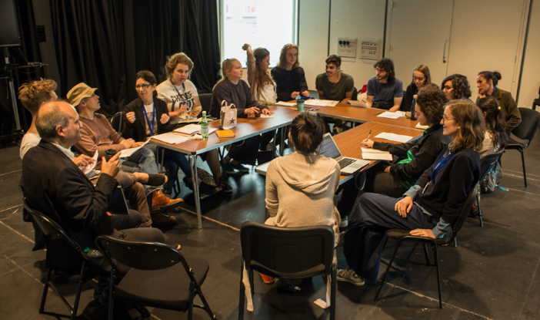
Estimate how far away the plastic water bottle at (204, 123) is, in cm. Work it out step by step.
Opposite edges: (203, 110), (204, 138)
Actual span ≈ 22.8 cm
Span in pixels = √((204 - 203)² + (138 - 110)²) = 28 px
Focal length ≈ 400 px
Distance = focal length × actual span / span in pixels = 400 × 22.8 / 28 = 325.7 cm
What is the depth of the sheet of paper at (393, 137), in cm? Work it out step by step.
Opposite edges: (377, 134), (409, 140)
Actual span ≈ 28.6 cm
Span in pixels = √((409 - 377)² + (140 - 134)²) = 33 px
Distance = focal length × actual span / span in pixels = 400 × 28.6 / 33 = 346.7 cm
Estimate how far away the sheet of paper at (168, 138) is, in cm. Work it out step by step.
Opposite edges: (151, 136), (191, 138)
Actual span ≈ 32.6 cm
Span in pixels = √((191 - 151)² + (138 - 136)²) = 40 px
Distance = focal length × actual span / span in pixels = 400 × 32.6 / 40 = 326.0 cm
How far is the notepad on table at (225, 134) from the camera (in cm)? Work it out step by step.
Opposite edges: (216, 133), (234, 133)
Actual span ≈ 15.6 cm
Span in pixels = 234 - 216 = 18 px
Distance = focal length × actual span / span in pixels = 400 × 15.6 / 18 = 346.7 cm
